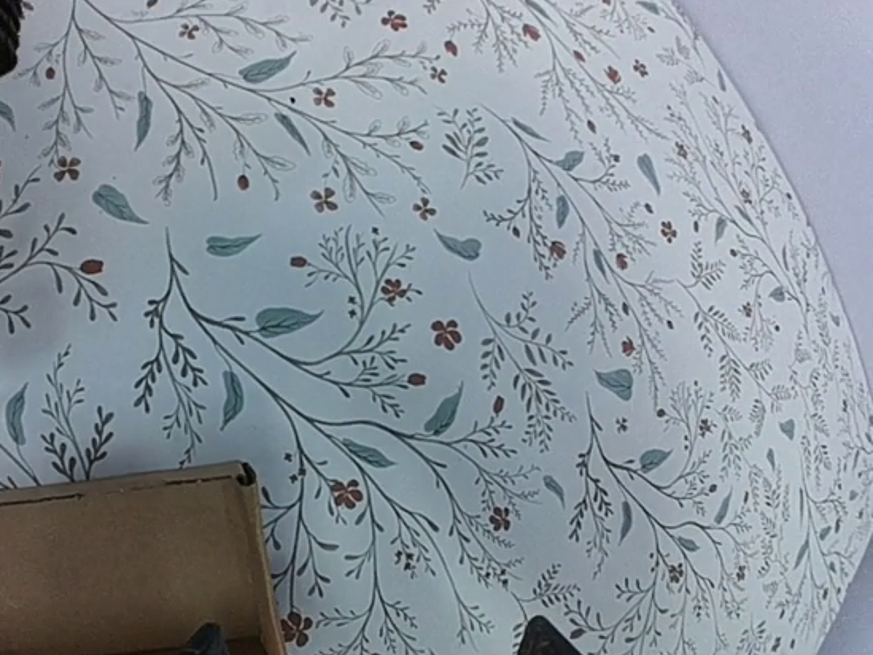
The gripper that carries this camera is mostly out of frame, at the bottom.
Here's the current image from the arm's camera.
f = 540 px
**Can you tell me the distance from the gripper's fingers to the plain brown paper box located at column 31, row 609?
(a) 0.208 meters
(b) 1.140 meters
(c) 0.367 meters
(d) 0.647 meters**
a

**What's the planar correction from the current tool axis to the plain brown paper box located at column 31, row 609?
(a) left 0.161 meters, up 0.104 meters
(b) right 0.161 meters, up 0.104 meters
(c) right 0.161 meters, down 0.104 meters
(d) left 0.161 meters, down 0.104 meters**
d

